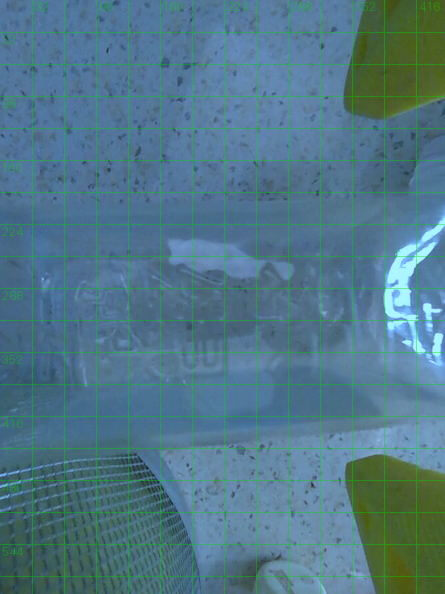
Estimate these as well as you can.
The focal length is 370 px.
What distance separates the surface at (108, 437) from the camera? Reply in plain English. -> The picture puts the surface at (108, 437) at a depth of 15.6cm.
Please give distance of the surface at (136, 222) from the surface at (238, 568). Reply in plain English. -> A straight line from the surface at (136, 222) to the surface at (238, 568) would be 16.9cm long.
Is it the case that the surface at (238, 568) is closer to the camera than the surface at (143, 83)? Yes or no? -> No
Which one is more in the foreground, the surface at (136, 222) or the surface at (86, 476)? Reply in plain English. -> In the depth comparison of the surface at (136, 222) and the surface at (86, 476), the closer one is the surface at (86, 476).
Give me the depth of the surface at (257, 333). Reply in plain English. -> The range from the camera to the surface at (257, 333) is 16.3cm.
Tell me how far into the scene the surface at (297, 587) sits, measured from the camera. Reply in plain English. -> The distance from the camera to the surface at (297, 587) comes out to 15.7cm.
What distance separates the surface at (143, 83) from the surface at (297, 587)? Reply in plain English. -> In the real scene, the surface at (143, 83) and the surface at (297, 587) are separated by 22.3cm, point to point.
